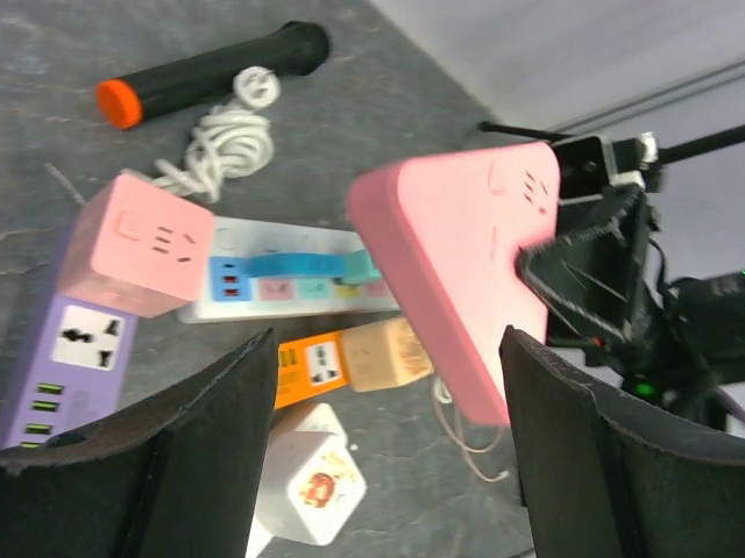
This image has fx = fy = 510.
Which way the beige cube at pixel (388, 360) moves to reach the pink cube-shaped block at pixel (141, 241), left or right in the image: left.
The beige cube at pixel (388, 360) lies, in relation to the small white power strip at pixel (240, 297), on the right side of it in the image.
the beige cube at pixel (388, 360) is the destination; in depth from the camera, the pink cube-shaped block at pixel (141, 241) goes farther
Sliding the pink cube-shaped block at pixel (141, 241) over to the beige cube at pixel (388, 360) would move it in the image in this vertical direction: down.
